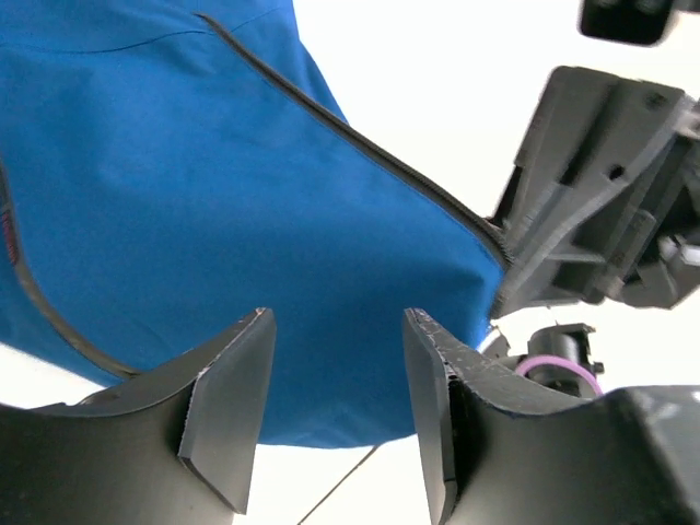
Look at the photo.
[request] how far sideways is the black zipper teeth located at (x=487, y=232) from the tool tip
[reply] In the left-right direction, the black zipper teeth located at (x=487, y=232) is displaced from the claw by 61 mm to the right.
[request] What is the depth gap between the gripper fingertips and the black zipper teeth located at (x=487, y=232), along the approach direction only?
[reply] Only counting the approach direction, the black zipper teeth located at (x=487, y=232) is forward of the fingertip plane by 41 mm.
